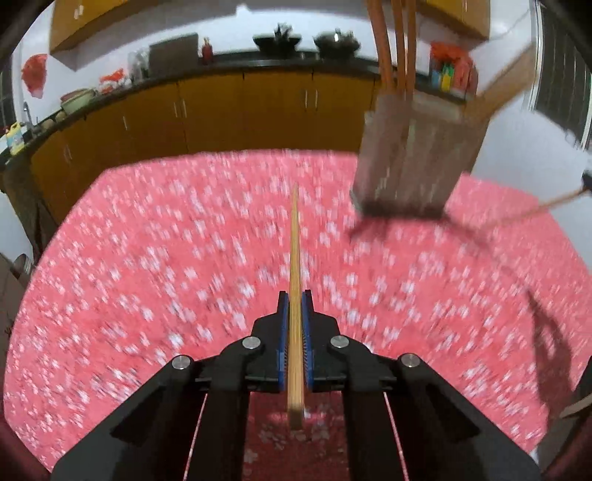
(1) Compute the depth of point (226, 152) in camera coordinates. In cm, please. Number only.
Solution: 129.9
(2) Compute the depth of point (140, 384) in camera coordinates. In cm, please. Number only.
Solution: 11.5
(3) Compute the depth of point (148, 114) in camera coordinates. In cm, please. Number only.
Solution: 100.1
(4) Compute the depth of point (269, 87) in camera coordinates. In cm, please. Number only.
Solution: 104.6
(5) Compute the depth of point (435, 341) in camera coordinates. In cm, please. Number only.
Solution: 15.4
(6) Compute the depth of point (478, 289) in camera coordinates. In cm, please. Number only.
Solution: 18.9
